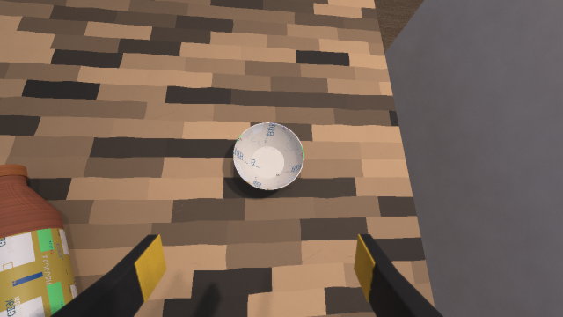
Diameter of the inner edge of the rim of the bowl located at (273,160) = 8.9 cm
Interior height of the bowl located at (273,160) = 3.5 cm
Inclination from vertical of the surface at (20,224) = 43 deg
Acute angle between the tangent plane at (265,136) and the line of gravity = 34 deg
